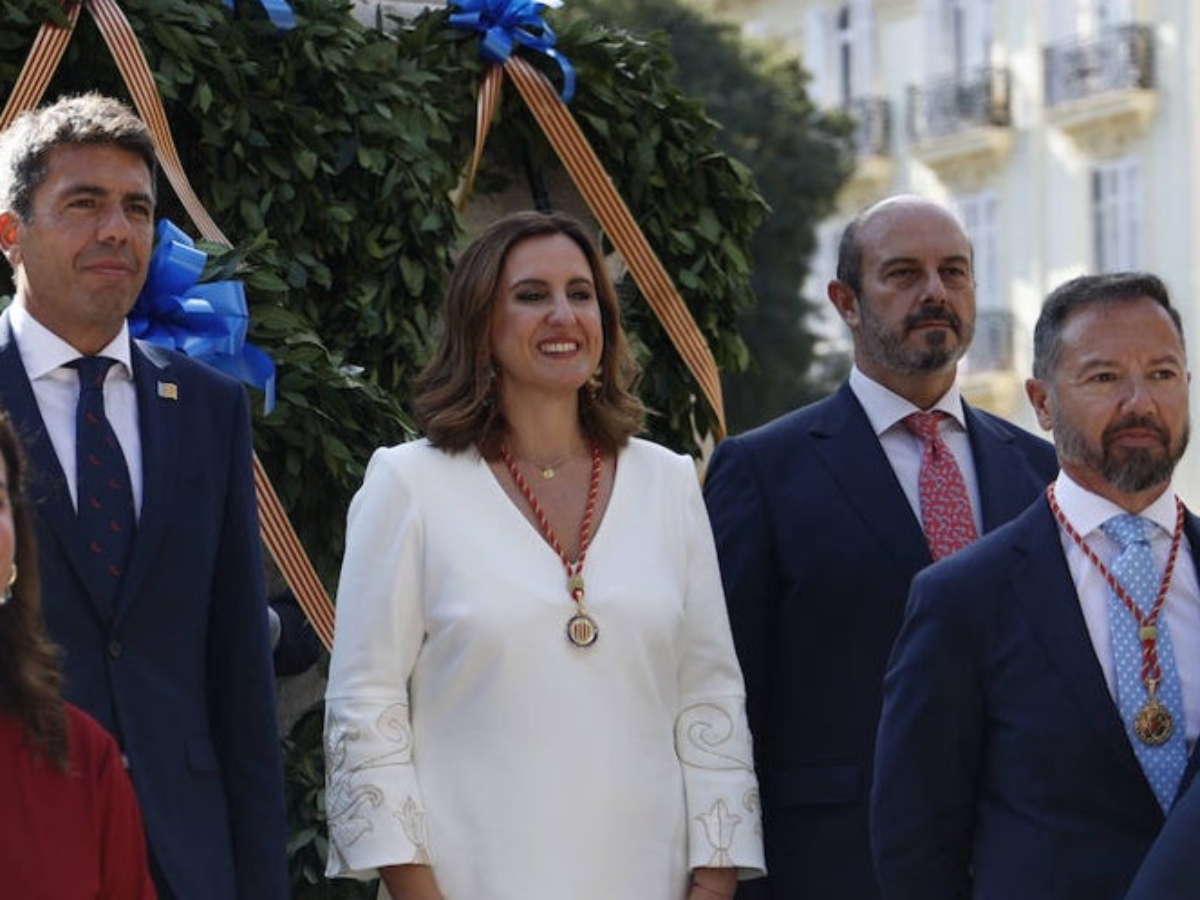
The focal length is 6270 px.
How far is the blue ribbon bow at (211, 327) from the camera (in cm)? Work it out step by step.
Endpoints: (160, 221), (269, 412)
Actual size ≈ 39.9 cm
Apparent size = sqrt((269 - 160)^2 + (412 - 221)^2) = 220 px
Depth = focal length * actual size / apparent size = 6270 * 39.9 / 220 = 1137.2 cm
